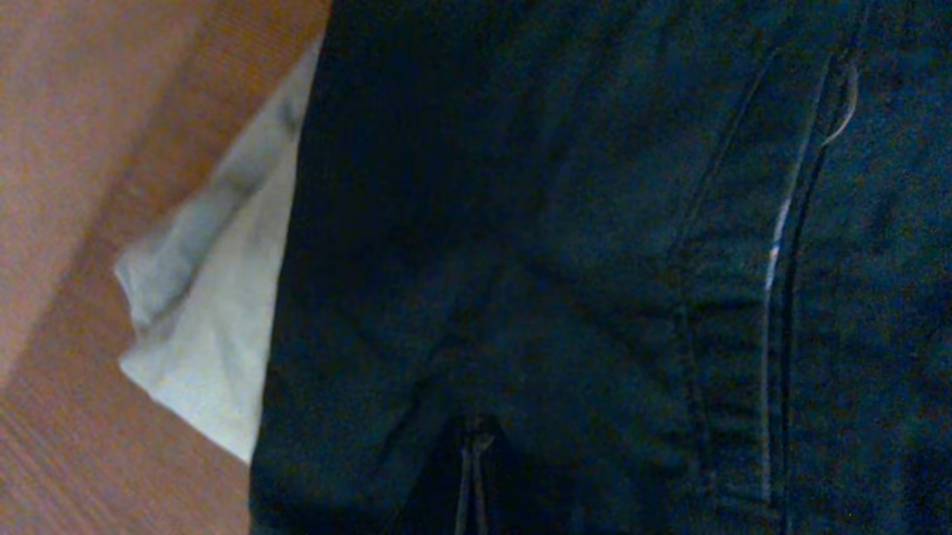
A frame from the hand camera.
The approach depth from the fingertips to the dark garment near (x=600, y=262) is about 0.100 m.
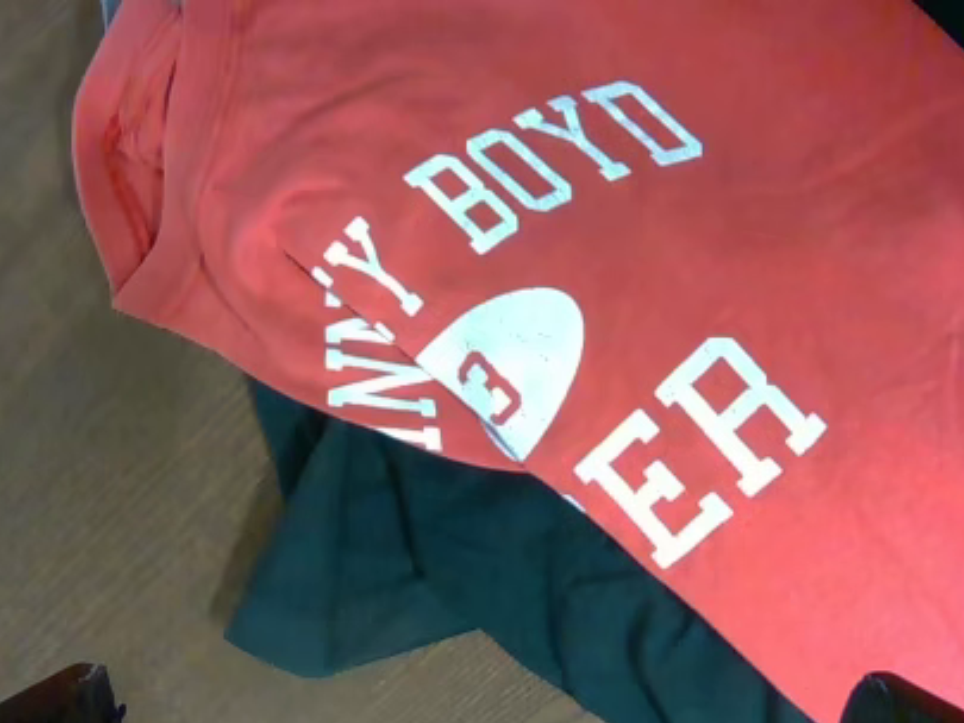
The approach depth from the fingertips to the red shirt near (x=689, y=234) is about 0.206 m.
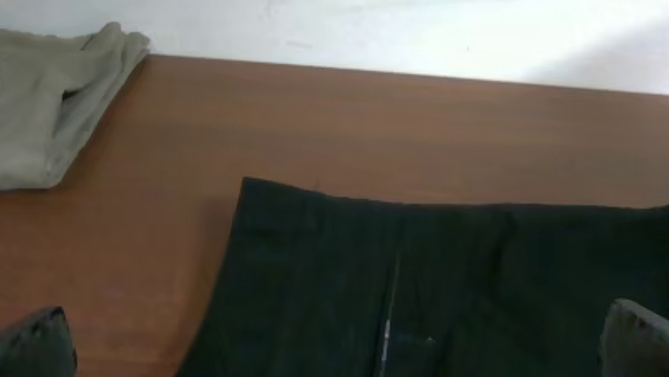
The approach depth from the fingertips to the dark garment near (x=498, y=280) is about 0.203 m.
